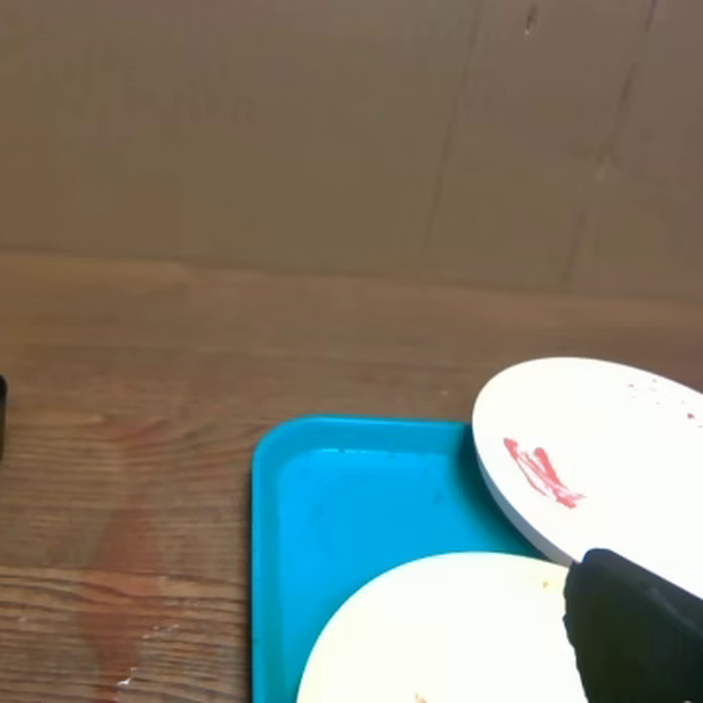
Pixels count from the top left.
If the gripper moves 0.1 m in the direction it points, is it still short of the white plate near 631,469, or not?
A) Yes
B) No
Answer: A)
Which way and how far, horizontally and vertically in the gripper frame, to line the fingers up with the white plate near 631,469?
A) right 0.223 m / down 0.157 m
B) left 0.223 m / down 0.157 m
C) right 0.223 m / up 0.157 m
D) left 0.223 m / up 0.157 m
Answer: A)
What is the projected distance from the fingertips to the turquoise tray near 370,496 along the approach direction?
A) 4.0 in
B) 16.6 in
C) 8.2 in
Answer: C)
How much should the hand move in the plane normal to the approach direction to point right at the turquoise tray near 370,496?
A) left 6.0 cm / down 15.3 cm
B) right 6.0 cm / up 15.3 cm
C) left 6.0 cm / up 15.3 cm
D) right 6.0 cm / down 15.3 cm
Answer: D)
